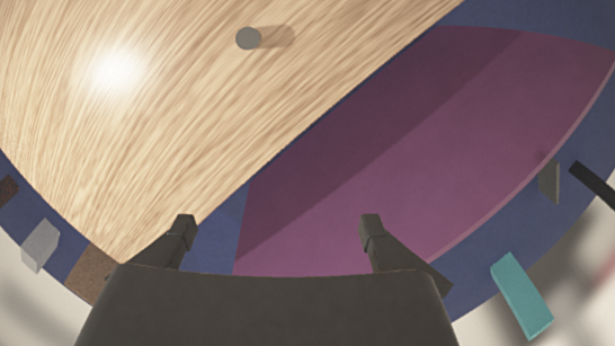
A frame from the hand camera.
How much more remote from the camera is the spot at pixel (x=315, y=77) than the cylinder at (x=248, y=38)? A rough figure will do. Answer: About 7 cm further away.
Does the spot at pixel (x=463, y=158) lie beyond 30 cm of the camera? Answer: yes
I'm trying to figure out how much farther back the spot at pixel (x=269, y=222) is than the spot at pixel (x=392, y=148). Any idea? A rough figure will do. Answer: Roughly 24 cm farther from the camera.
Say the depth of the spot at pixel (x=370, y=62). A rough figure will do. Answer: About 36 cm from the camera.
Estimate the real-world distance between the cylinder at (x=248, y=38) and the spot at pixel (x=392, y=148). A rough figure will do. Answer: The distance is about 59 cm.
Depth reading at the spot at pixel (x=315, y=231)? A rough figure will do. Answer: That's 75 cm.
Using depth, how far is the spot at pixel (x=315, y=231) from the spot at pixel (x=463, y=158)? A rough figure will do. Answer: The distance is about 47 cm.
How far off is the spot at pixel (x=315, y=77) from the spot at pixel (x=269, y=222)? A rough figure will do. Answer: Close to 74 cm.
